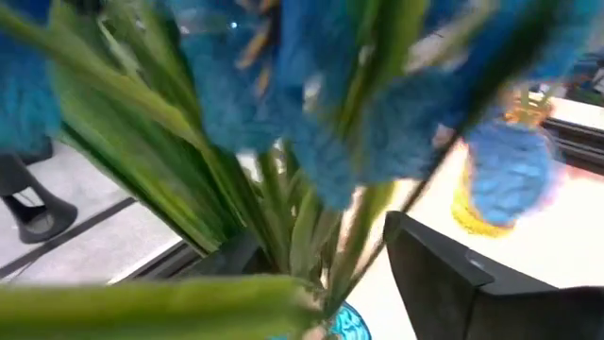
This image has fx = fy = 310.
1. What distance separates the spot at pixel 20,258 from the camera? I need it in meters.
around 1.433 meters
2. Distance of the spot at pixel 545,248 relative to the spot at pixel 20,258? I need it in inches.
around 77.9 inches
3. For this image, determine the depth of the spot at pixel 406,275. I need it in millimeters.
around 88 millimeters
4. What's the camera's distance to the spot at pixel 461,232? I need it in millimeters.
around 296 millimeters
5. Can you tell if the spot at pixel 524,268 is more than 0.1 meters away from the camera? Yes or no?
yes
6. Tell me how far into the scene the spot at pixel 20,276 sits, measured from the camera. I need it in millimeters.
around 1349 millimeters
